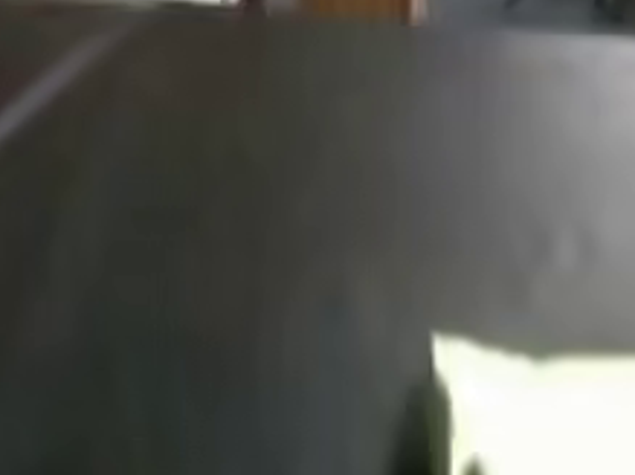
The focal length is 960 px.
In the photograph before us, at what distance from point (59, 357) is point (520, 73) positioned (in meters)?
0.307

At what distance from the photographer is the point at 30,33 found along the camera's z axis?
1.842 feet

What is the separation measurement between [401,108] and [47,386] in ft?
0.788

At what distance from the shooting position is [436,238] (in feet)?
1.210

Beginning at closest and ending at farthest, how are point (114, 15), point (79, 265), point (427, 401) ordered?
point (427, 401) → point (79, 265) → point (114, 15)

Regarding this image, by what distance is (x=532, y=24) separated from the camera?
10.466 ft

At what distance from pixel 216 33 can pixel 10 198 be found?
0.200 metres

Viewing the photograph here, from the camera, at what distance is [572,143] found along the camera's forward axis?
0.441 meters

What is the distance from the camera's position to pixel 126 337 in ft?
1.051

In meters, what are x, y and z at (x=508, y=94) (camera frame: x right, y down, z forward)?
(0.101, -0.075, 0.493)

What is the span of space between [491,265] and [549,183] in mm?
74

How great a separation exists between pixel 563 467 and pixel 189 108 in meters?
0.283

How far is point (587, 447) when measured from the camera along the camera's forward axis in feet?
0.845

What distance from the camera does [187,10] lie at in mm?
596

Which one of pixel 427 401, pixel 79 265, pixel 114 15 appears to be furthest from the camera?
pixel 114 15

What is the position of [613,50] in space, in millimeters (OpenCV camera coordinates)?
(175, -111, 549)

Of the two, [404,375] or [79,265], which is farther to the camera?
[79,265]

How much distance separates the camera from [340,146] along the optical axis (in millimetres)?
441

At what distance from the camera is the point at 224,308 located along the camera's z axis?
0.332 meters

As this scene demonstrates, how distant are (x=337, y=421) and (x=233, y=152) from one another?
0.602 ft

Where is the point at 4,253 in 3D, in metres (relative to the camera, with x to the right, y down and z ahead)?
(-0.108, 0.006, 0.366)
